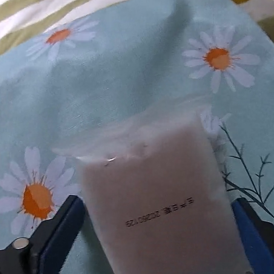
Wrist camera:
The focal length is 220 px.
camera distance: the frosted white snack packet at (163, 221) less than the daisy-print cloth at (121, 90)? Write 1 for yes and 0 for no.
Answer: 1
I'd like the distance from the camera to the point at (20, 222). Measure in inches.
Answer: 4.3 inches.
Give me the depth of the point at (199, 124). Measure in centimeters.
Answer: 9.4 centimeters.
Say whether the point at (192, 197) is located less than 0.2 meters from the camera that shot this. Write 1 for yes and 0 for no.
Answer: 1
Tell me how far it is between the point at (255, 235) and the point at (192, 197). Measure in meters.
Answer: 0.031 meters.
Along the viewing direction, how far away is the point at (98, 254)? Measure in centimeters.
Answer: 10.3 centimeters.
